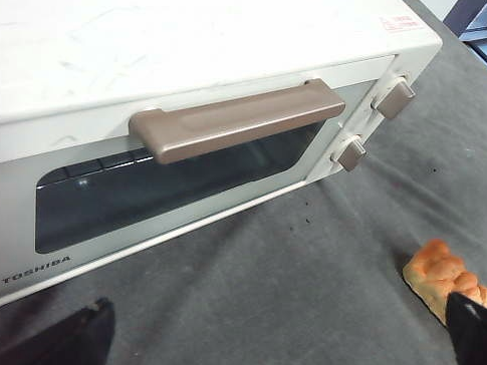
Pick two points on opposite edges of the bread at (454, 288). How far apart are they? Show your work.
Actual size ≈ 5.6 cm
Edge pixels: (430, 311), (471, 273)
Size in the image = √((471 - 430)² + (311 - 273)²) = 56 px
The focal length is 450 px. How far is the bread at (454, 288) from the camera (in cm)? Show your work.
Depth = focal length × actual size / size in the image = 450 × 5.6 / 56 = 45.0 cm
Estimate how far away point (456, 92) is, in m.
0.787
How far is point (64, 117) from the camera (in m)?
0.196
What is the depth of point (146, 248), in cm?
39.1
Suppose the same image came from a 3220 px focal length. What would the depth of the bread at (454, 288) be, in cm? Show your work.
Depth = focal length × actual size / size in the image = 3220 × 5.6 / 56 = 322.0 cm
